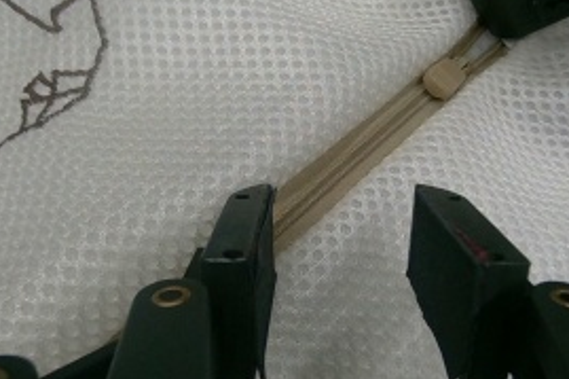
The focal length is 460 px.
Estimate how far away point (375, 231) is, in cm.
13.1
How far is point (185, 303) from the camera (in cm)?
7.0
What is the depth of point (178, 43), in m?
0.149
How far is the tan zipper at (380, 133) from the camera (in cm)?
14.9
